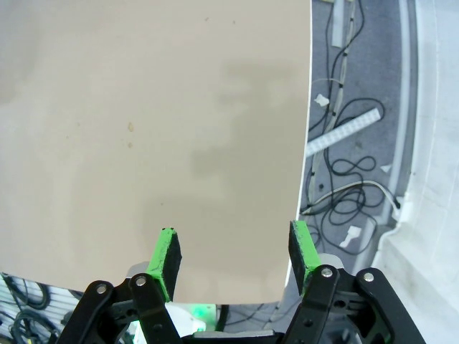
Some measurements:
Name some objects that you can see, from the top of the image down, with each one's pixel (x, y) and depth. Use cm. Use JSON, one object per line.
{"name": "white power strip", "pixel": [353, 126], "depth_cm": 123.3}
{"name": "white cable", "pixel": [317, 158], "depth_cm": 127.6}
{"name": "black cable", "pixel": [356, 195], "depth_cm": 134.4}
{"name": "black cable", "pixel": [220, 325], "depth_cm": 58.0}

